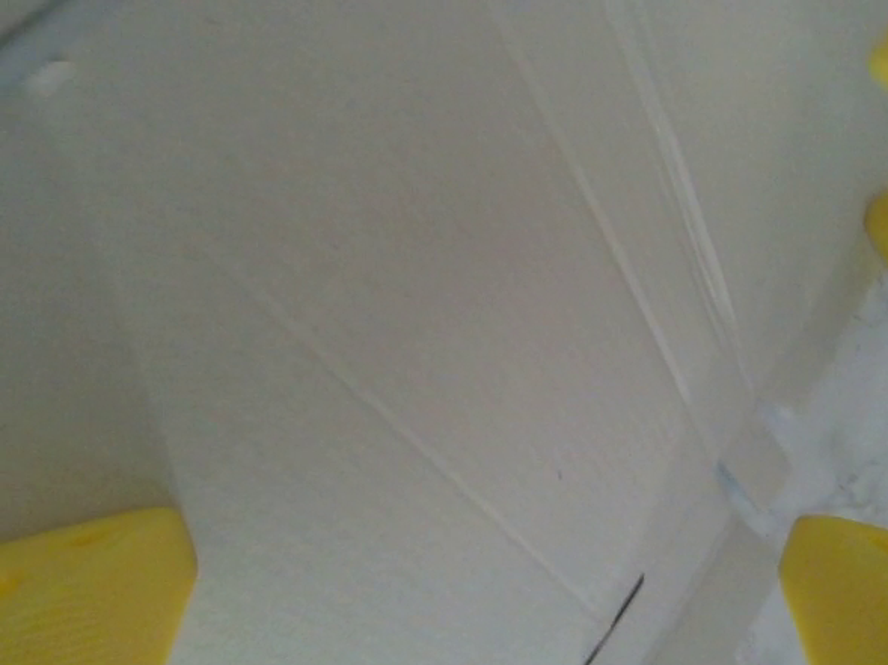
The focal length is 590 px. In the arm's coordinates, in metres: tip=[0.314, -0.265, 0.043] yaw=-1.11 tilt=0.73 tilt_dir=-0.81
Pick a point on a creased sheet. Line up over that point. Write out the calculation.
Creased sheet: at (421, 347)
Going straight down, the gripper lands at: (385, 469)
Offset right in the image ≈ 0.008 m
Offset up in the image ≈ 0.024 m
Image right, in the arm's axes = (cos(yaw), sin(yaw)) = (cos(-1.11), sin(-1.11)) = (0.445, -0.896)
Image up, in the arm's axes = (-sin(yaw), cos(yaw)) = (0.896, 0.445)
Move = offset right · image right + offset up · image up = 0.008 · (0.445, -0.896) + 0.024 · (0.896, 0.445) = (0.025, 0.004) m
Target = tip + move = (0.314, -0.265) + (0.025, 0.004) = (0.339, -0.261) m
Distance to move = √(0.025² + 0.004²) = 0.025 m
Lined up already (within 0.02 m)? 0.025 ≥ 0.02, so no
